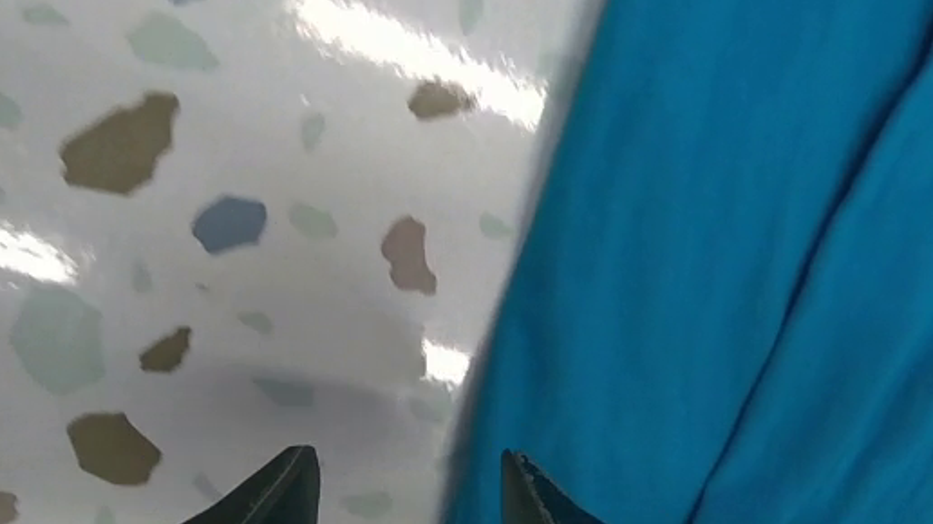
Query: How far is the blue cloth located at (762, 40) laterally from where the fingertips are? Use a full sentence.
Result: To line the gripper up with the blue cloth located at (762, 40), it needs to move 3.4 in to the right.
Query: Looking down the gripper's axis, how far ahead of the tips is the blue cloth located at (762, 40)? Use a full sentence.
Result: The approach-axis offset between the TCP and the blue cloth located at (762, 40) is 3.5 in.
